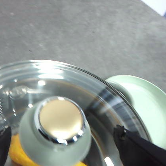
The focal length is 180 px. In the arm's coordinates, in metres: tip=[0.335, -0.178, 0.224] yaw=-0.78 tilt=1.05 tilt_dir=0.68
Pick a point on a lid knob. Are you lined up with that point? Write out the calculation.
Lid knob: pixel (60, 126)
Going straight down, the gripper lands at: (59, 141)
Error right in the image ≈ 0.000 m
Error up in the image ≈ 0.011 m
Image right, in the arm's axes = (cos(yaw), sin(yaw)) = (cos(-0.78), sin(-0.78)) = (0.711, -0.703)
Image up, in the arm's axes = (-sin(yaw), cos(yaw)) = (0.703, 0.711)
Move = error right * image right + error up * image up = 0.000 * (0.711, -0.703) + 0.011 * (0.703, 0.711) = (0.008, 0.008) m
Goal = tip + move = (0.335, -0.178) + (0.008, 0.008) = (0.343, -0.170) m
Distance to move = sqrt(0.008^2 + 0.008^2) = 0.011 m
Lined up (within 0.02 m)? 0.011 < 0.02, so yes
